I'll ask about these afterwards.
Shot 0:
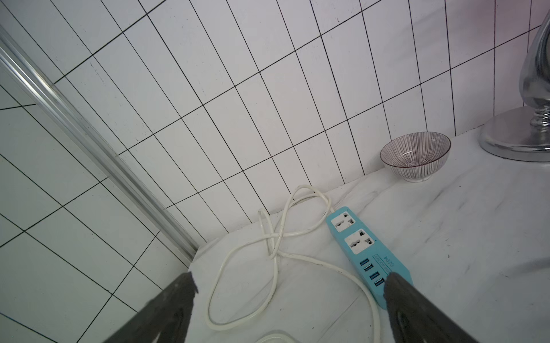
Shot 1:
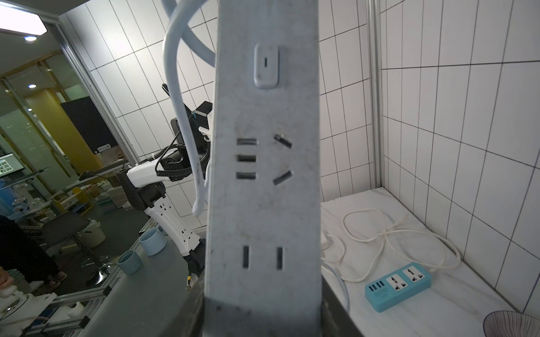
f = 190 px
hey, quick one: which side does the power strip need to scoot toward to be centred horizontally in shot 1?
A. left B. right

A. left

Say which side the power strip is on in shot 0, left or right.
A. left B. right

B. right

